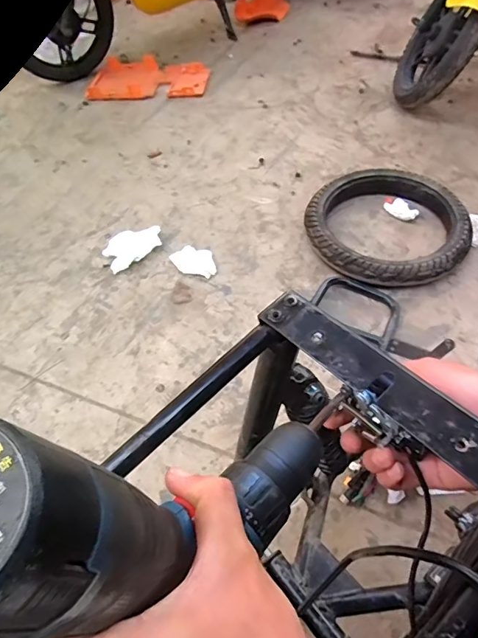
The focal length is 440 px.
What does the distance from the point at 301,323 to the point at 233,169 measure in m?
0.983

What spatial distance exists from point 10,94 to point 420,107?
54.05 inches

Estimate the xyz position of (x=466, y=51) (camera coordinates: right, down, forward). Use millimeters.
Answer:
(563, -661, 1077)

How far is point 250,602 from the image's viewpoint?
0.173 metres

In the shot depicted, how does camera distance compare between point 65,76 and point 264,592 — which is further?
point 65,76

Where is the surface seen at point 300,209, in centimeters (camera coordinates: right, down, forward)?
(15.4, -27.4, 109.9)

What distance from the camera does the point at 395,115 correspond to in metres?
1.323

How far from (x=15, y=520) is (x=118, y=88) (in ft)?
5.418

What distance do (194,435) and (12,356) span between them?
42.6cm

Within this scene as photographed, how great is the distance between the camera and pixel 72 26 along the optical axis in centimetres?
140.9

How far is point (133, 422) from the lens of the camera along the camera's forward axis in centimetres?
79.7

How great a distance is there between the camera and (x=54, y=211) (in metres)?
1.159

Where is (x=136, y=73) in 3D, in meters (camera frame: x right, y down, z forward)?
(-0.362, -0.867, 1.543)

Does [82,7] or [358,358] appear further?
[82,7]

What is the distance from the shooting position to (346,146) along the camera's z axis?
4.048 feet

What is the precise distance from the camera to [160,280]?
3.257 ft

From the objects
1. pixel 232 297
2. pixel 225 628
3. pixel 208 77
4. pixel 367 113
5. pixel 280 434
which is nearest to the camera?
pixel 225 628

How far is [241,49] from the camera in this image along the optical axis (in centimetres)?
165.5

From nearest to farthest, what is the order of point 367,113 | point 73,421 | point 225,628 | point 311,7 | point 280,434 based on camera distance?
point 225,628
point 280,434
point 73,421
point 367,113
point 311,7

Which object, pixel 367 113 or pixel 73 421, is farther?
pixel 367 113

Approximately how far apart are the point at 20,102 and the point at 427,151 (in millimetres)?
1345

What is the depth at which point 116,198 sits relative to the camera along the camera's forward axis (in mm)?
1175

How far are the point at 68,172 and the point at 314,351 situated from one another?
1186 millimetres
